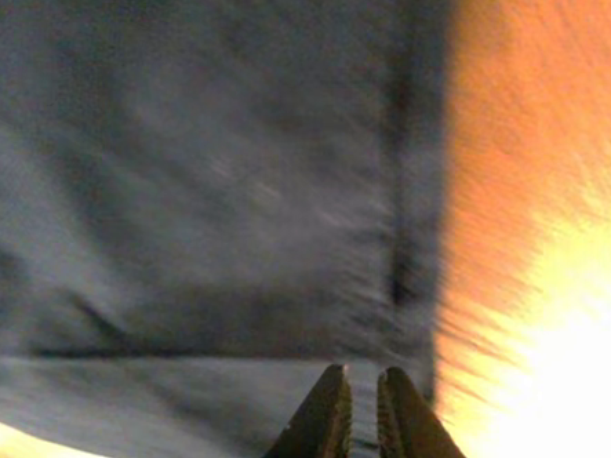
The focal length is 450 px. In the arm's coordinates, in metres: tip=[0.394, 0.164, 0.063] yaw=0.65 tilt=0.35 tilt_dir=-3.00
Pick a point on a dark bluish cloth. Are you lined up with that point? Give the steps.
Dark bluish cloth: at (184, 142)
Where the gripper would land: (426, 269)
Gap right in the picture: about -0.104 m
Gap up in the picture: about 0.043 m
Picture right, in the arm's axes = (cos(yaw), sin(yaw)) = (cos(0.65), sin(0.65)) = (0.796, 0.605)
Picture up, in the arm's axes = (-sin(yaw), cos(yaw)) = (-0.605, 0.796)
Move = gap right * picture right + gap up * picture up = -0.104 * (0.796, 0.605) + 0.043 * (-0.605, 0.796) = (-0.109, -0.029) m
Goal = tip + move = (0.394, 0.164) + (-0.109, -0.029) = (0.285, 0.135) m
Length of the move = sqrt((-0.109)^2 + (-0.029)^2) = 0.113 m
Lined up (within 0.02 m)? 0.113 >= 0.02, so no
